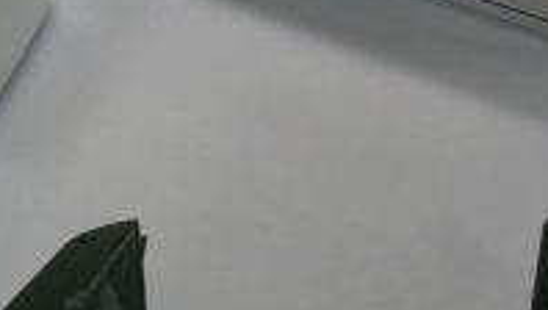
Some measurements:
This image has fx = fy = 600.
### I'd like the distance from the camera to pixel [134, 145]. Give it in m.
0.22 meters

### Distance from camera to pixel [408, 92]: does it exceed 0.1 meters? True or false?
true

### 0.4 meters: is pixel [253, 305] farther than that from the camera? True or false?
false

